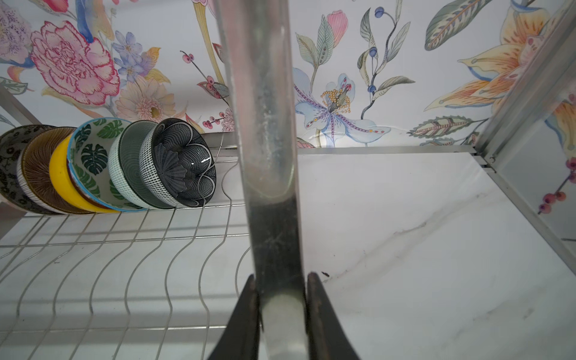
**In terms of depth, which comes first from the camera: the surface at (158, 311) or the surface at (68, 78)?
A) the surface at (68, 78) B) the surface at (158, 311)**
B)

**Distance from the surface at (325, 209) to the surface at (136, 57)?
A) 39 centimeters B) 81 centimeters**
A)

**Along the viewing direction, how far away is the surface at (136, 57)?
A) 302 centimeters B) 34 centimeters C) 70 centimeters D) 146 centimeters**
B)

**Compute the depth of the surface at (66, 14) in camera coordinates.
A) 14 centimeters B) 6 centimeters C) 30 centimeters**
C)

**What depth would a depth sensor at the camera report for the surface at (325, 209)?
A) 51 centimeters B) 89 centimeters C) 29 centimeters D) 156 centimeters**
C)

